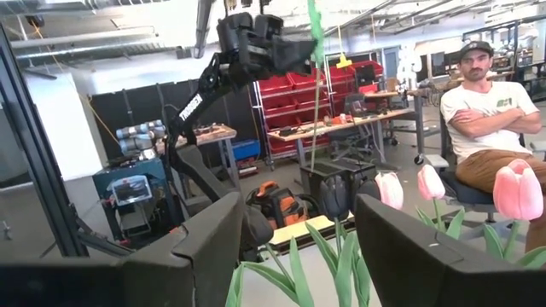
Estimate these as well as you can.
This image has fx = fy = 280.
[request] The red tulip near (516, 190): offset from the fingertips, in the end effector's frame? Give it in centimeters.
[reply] 18.8 to the right, then 5.0 down, then 10.3 forward
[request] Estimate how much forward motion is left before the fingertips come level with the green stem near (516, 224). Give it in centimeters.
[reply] 10.8
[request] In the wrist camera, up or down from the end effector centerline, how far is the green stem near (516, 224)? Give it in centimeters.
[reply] 8.6 down
